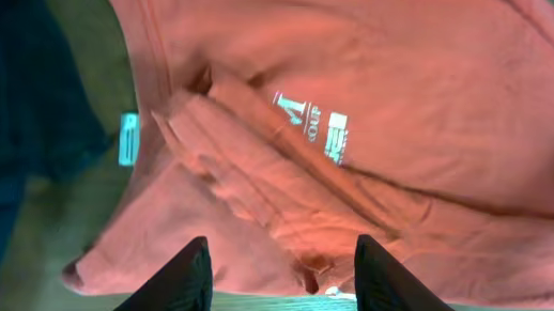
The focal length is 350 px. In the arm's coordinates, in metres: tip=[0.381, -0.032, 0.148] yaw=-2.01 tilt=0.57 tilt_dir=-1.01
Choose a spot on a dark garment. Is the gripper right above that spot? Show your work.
Dark garment: at (35, 135)
Spot straight below the gripper: (212, 184)
Offset right in the picture ≈ -0.097 m
Offset up in the picture ≈ 0.032 m
Picture right, in the arm's axes = (cos(yaw), sin(yaw)) = (cos(-2.01), sin(-2.01)) = (-0.425, -0.905)
Picture up, in the arm's axes = (-sin(yaw), cos(yaw)) = (0.905, -0.425)
Move = offset right × picture right + offset up × picture up = -0.097 × (-0.425, -0.905) + 0.032 × (0.905, -0.425) = (0.070, 0.074) m
Goal = tip + move = (0.381, -0.032) + (0.070, 0.074) = (0.451, 0.042) m
Length of the move = √(0.070² + 0.074²) = 0.102 m
Lined up (within 0.02 m)? 0.102 ≥ 0.02, so no
